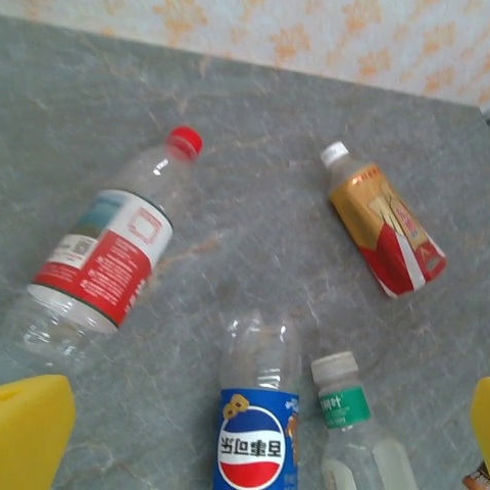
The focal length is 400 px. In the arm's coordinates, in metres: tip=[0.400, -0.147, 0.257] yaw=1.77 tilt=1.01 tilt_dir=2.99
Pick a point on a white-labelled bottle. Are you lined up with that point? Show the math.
White-labelled bottle: at (75, 303)
Spot straight below the gripper: (114, 430)
Error right in the image: about -0.044 m
Error up in the image: about 0.071 m
Image right, in the arm's axes = (cos(yaw), sin(yaw)) = (cos(1.77), sin(1.77)) = (-0.198, 0.980)
Image up, in the arm's axes = (-sin(yaw), cos(yaw)) = (-0.980, -0.198)
Move = error right * image right + error up * image up = -0.044 * (-0.198, 0.980) + 0.071 * (-0.980, -0.198) = (-0.061, -0.057) m
Target = tip + move = (0.400, -0.147) + (-0.061, -0.057) = (0.339, -0.204) m
Distance to move = sqrt((-0.061)^2 + (-0.057)^2) = 0.083 m
Lined up (within 0.02 m)? 0.083 >= 0.02, so no
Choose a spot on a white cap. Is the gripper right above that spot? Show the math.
White cap: at (336, 150)
Spot straight below the gripper: (114, 430)
Error right in the image: about 0.184 m
Error up in the image: about 0.286 m
Image right, in the arm's axes = (cos(yaw), sin(yaw)) = (cos(1.77), sin(1.77)) = (-0.198, 0.980)
Image up, in the arm's axes = (-sin(yaw), cos(yaw)) = (-0.980, -0.198)
Move = error right * image right + error up * image up = 0.184 * (-0.198, 0.980) + 0.286 * (-0.980, -0.198) = (-0.317, 0.124) m
Target = tip + move = (0.400, -0.147) + (-0.317, 0.124) = (0.083, -0.023) m
Distance to move = sqrt((-0.317)^2 + 0.124^2) = 0.340 m
Lined up (within 0.02 m)? 0.340 >= 0.02, so no
